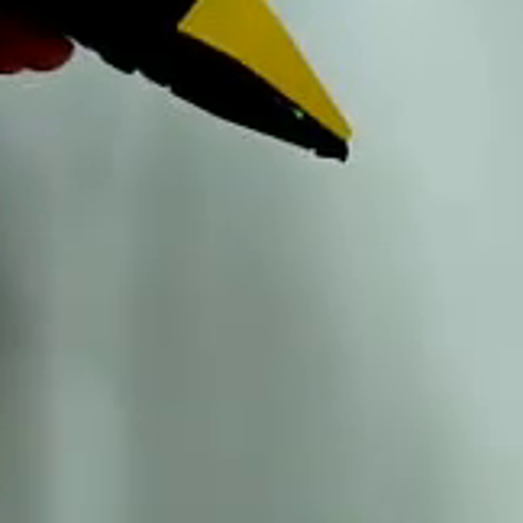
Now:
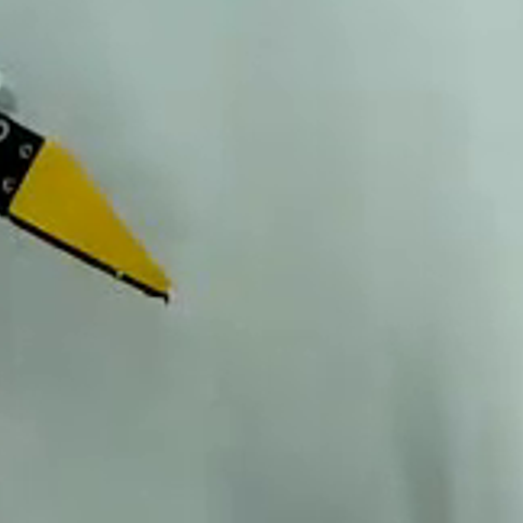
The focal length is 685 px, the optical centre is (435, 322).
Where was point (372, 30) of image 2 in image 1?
[463, 15]
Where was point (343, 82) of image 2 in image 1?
[445, 53]
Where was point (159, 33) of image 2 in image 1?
hidden
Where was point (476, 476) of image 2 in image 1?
out of view
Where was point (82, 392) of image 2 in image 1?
[176, 352]
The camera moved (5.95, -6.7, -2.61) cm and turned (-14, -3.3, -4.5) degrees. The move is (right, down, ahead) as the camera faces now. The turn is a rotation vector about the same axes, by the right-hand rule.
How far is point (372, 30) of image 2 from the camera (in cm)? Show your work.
Match in image 1: (463, 15)
Lens distortion: too large to triangulate
Depth by eye ~ 23.9 cm
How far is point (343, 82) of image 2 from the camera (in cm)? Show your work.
Match in image 1: (445, 53)
Lens distortion: too large to triangulate
Depth by eye ~ 23.5 cm
